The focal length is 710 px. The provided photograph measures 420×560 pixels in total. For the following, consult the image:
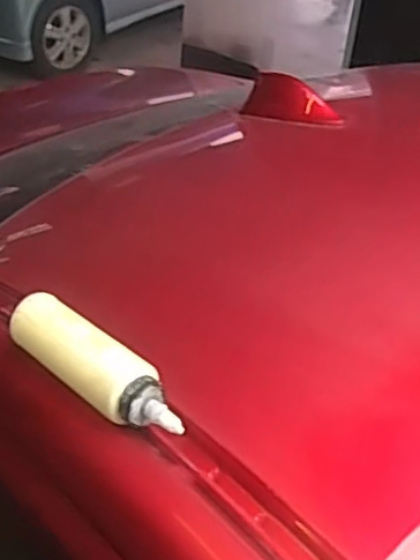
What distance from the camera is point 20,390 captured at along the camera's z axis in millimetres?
653

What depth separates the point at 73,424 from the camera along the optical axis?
60.6cm

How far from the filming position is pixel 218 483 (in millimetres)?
550

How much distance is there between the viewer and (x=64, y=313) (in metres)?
0.624

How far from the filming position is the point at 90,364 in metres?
0.569

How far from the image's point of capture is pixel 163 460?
56.7 centimetres

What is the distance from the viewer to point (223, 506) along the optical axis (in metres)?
0.535

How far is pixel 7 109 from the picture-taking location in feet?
7.146

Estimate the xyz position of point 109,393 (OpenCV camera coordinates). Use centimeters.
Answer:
(-8.1, 9.0, 55.8)

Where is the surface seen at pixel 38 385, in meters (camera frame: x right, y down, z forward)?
(-0.158, 0.096, 0.637)

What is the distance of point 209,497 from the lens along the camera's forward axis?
54.2 cm

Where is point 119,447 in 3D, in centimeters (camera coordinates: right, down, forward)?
(-7.6, 13.8, 58.2)

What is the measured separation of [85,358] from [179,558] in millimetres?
166
